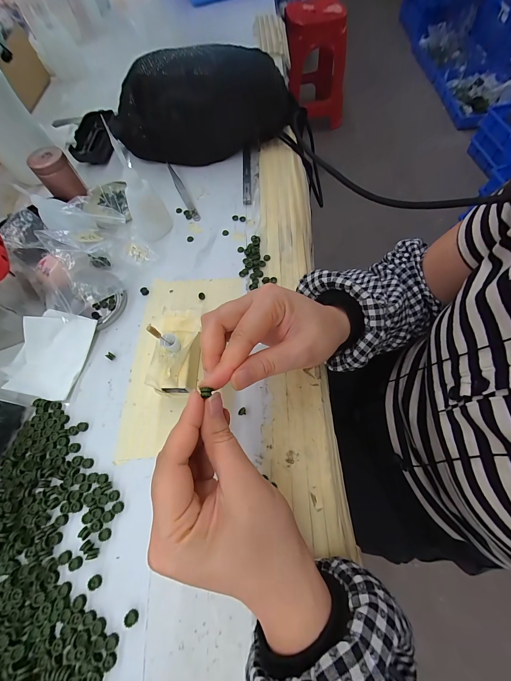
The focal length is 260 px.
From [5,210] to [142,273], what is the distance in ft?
0.873

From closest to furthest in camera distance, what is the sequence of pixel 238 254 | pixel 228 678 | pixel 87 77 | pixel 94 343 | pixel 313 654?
pixel 313 654 → pixel 228 678 → pixel 94 343 → pixel 238 254 → pixel 87 77

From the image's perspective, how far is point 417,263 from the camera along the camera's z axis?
12.44 inches

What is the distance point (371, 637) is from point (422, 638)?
1059mm

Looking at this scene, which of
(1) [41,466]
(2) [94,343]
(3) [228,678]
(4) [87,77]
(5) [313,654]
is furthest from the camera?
(4) [87,77]

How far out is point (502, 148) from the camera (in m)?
1.326

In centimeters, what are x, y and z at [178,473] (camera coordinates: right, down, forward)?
(-4.1, 7.0, 13.8)

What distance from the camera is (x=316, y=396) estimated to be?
252mm

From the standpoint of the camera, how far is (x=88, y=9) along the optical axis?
605 mm

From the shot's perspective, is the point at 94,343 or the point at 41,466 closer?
the point at 41,466

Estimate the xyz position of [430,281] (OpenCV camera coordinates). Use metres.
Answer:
(0.207, -0.070, 0.308)

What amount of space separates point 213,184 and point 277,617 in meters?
0.453

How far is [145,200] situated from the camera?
31.3cm

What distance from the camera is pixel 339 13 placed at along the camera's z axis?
52.44 inches

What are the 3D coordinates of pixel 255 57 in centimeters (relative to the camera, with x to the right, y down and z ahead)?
(0.0, -34.0, 31.4)

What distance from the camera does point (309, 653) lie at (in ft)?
0.418

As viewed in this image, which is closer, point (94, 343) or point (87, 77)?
point (94, 343)

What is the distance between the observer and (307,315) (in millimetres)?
195

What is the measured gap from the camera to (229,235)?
0.345m

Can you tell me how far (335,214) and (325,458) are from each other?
1146 mm

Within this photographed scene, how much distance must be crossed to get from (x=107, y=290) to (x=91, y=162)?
255mm

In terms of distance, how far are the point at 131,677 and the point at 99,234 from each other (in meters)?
0.415

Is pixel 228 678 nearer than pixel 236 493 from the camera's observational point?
No
